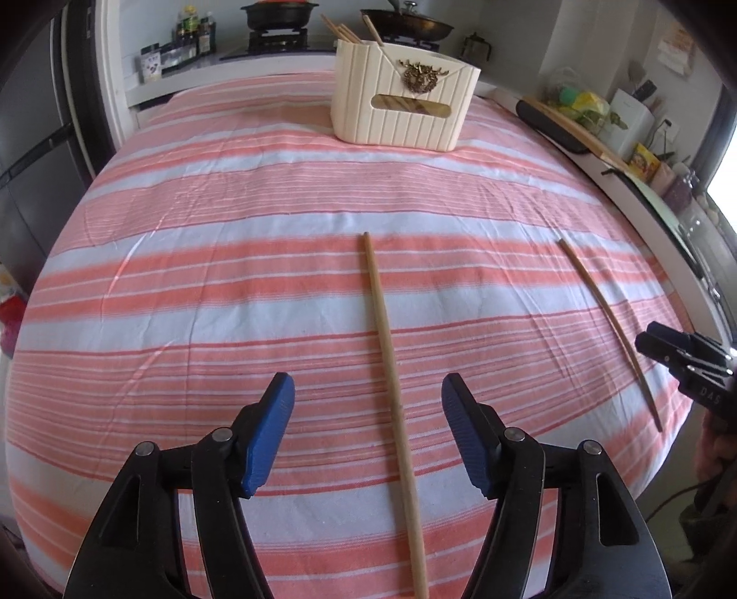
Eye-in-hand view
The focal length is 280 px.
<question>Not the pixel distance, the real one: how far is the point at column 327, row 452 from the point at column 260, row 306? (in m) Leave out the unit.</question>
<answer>0.093</answer>
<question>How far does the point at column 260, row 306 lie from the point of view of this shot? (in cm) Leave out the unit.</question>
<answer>16.3</answer>
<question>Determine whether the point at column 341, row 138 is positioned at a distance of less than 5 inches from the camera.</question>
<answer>no</answer>
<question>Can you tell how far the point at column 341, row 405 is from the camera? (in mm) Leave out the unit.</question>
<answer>138</answer>
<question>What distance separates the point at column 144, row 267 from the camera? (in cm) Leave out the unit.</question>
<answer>16.4</answer>
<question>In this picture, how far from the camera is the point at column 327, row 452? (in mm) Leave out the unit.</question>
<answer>123</answer>
